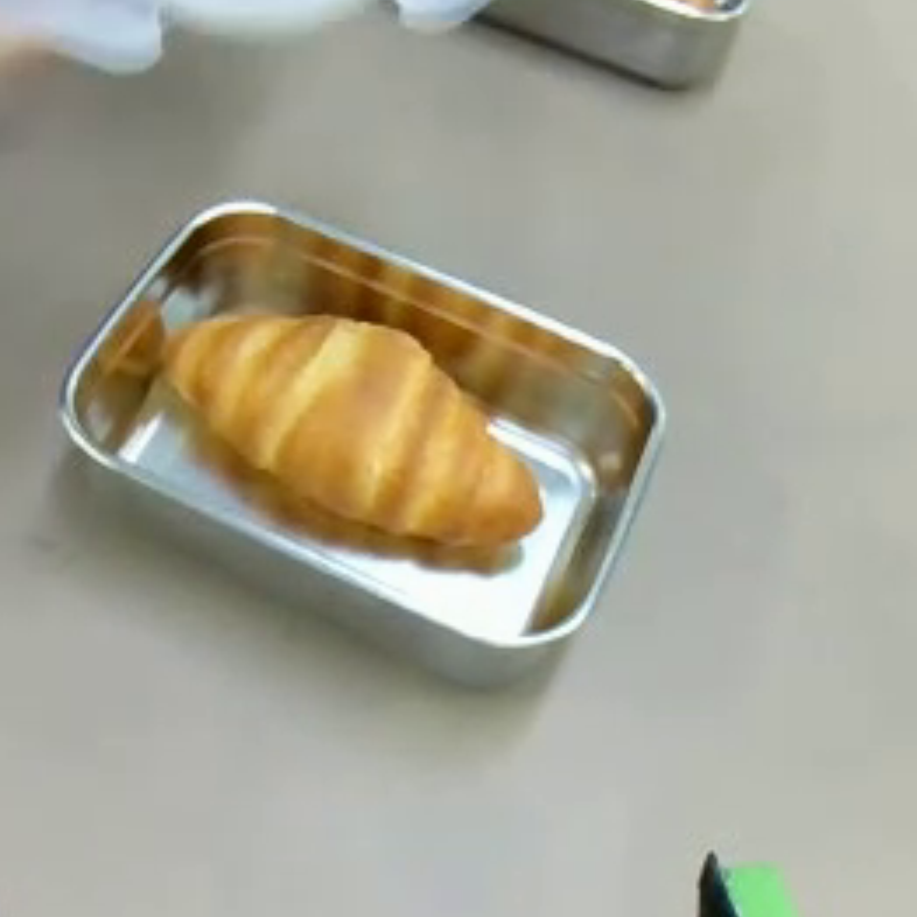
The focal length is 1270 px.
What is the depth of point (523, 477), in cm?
43.9
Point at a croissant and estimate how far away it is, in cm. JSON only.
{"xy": [334, 404], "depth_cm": 42.9}
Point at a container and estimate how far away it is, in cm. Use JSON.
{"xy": [568, 400], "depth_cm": 45.2}
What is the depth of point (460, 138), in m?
0.562
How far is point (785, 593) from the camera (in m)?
0.458
